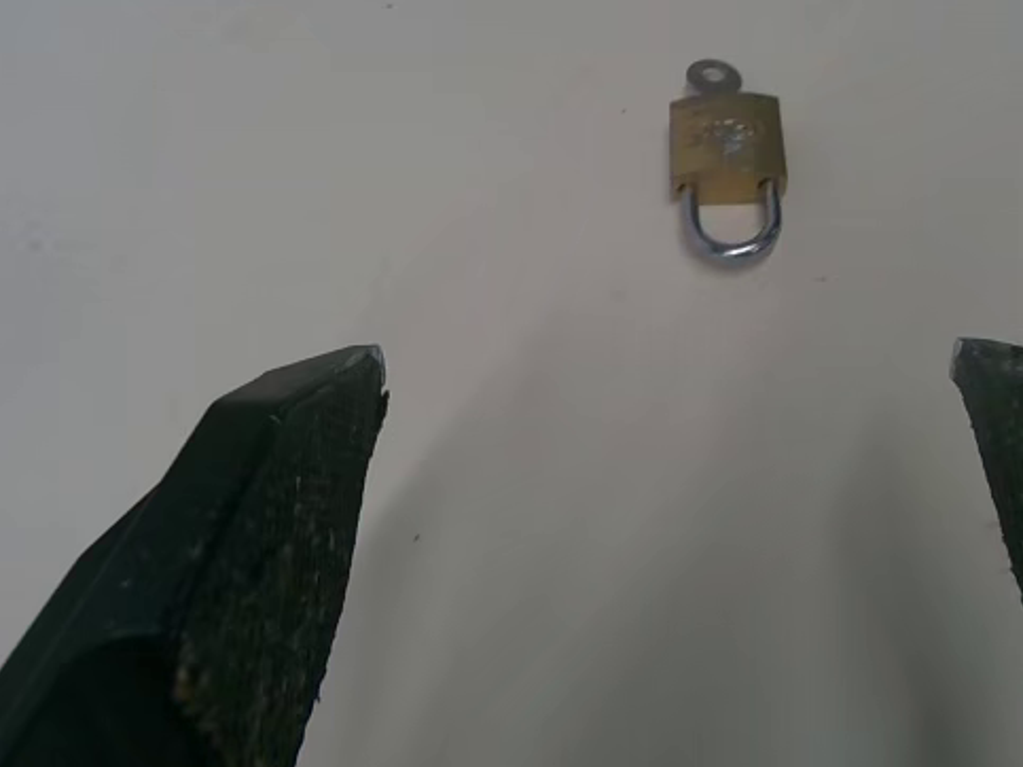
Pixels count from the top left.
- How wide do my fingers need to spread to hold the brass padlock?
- approx. 2.3 cm
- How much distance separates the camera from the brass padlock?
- approx. 17.1 cm
